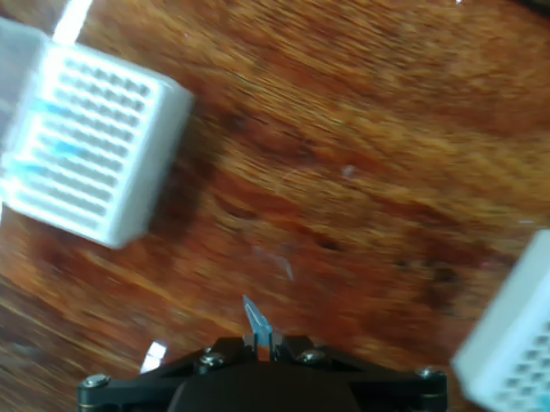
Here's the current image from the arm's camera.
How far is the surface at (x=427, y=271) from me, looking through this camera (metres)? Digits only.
0.371
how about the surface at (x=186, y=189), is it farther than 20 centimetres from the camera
yep
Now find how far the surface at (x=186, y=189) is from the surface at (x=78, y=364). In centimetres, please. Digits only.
16.0
